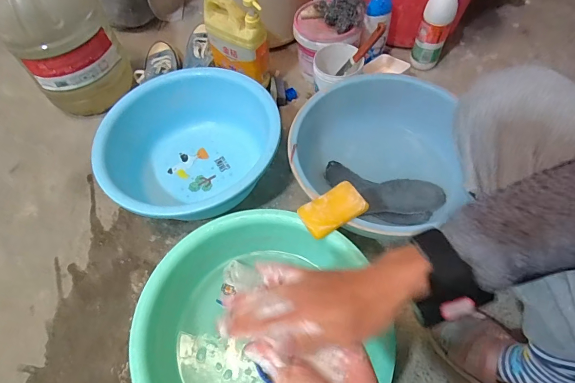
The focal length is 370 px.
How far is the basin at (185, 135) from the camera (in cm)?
77.0
